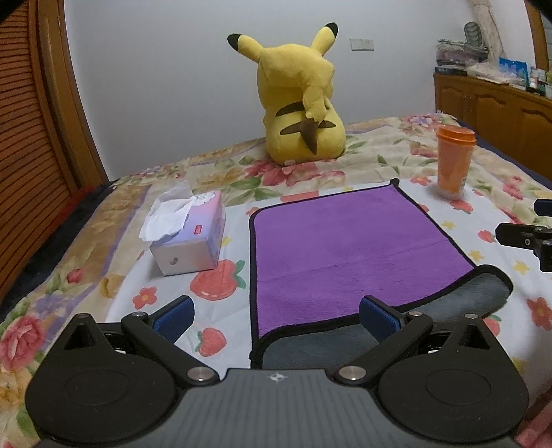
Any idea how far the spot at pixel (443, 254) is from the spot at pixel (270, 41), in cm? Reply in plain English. Looks like 157.9cm.
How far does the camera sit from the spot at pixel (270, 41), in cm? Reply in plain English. The spot at pixel (270, 41) sits about 123.6cm away.
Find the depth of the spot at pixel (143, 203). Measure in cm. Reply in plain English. Depth: 63.0cm.
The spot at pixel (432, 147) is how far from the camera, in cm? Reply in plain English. Close to 68.3cm.
